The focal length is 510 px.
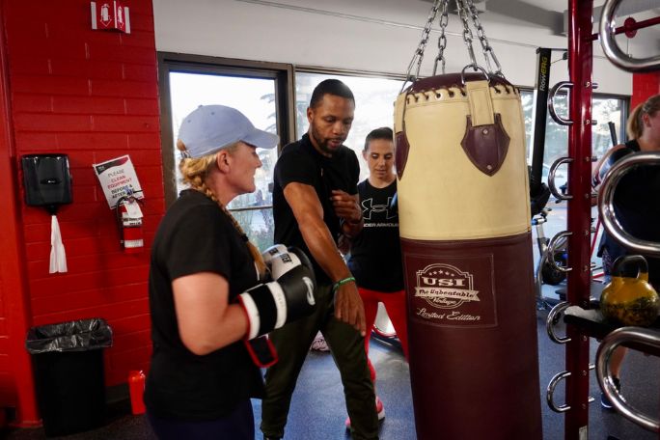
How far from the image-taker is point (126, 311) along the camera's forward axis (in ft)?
9.78

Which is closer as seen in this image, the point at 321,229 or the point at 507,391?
the point at 507,391

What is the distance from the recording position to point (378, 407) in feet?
8.80

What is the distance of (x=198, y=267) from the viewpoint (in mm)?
1131

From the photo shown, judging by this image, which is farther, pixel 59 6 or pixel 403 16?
pixel 403 16

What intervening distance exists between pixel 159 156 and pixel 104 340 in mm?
1078

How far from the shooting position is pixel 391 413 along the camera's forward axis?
273cm

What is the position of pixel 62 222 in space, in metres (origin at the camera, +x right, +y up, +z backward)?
(-1.46, -0.01, -2.76)

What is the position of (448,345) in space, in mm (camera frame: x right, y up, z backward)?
(370, -394, -1584)

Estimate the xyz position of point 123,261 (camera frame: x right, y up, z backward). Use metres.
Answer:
(-1.20, -0.24, -2.94)

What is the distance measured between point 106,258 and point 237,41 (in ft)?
6.27

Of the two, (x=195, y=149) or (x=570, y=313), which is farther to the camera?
(x=570, y=313)

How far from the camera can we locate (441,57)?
171 cm

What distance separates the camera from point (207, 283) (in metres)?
1.14

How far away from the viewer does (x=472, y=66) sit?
1.57 m

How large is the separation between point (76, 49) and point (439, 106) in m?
2.17

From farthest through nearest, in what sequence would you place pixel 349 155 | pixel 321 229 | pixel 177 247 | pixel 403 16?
1. pixel 403 16
2. pixel 349 155
3. pixel 321 229
4. pixel 177 247

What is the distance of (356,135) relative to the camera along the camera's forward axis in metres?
4.97

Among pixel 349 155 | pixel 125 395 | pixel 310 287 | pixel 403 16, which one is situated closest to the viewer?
pixel 310 287

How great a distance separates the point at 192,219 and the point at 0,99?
6.66 ft

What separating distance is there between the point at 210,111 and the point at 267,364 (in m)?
0.68

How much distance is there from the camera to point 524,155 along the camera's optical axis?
5.31ft

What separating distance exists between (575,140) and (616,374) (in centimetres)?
152
